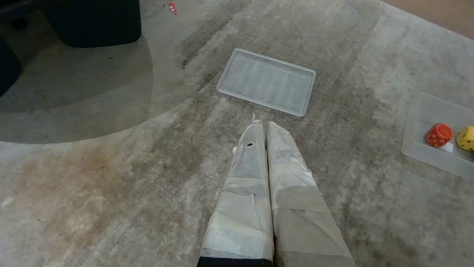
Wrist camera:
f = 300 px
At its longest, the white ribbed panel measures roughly 275 mm.
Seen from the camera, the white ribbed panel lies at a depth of 902 mm.
